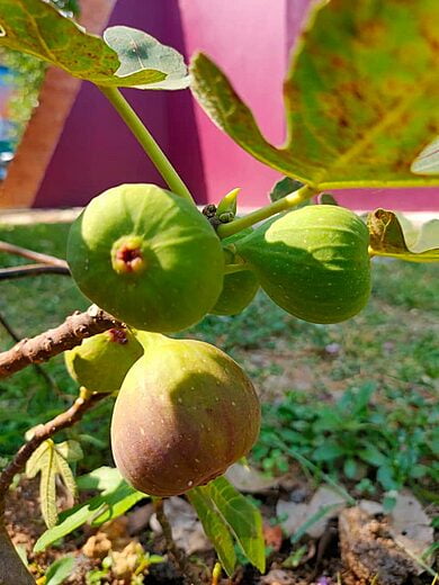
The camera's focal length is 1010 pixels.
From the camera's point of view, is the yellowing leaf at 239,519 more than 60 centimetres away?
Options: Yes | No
No
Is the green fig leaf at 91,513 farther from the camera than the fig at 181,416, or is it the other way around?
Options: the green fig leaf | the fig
the green fig leaf
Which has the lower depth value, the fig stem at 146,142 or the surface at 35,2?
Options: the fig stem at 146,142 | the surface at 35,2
the surface at 35,2
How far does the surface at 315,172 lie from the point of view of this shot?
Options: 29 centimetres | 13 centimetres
29 centimetres
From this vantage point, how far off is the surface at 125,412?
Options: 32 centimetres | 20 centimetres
32 centimetres
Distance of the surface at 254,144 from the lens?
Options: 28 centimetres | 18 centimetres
28 centimetres
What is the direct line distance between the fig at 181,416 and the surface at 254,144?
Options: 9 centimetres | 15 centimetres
9 centimetres
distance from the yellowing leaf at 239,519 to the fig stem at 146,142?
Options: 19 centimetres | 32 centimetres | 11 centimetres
19 centimetres
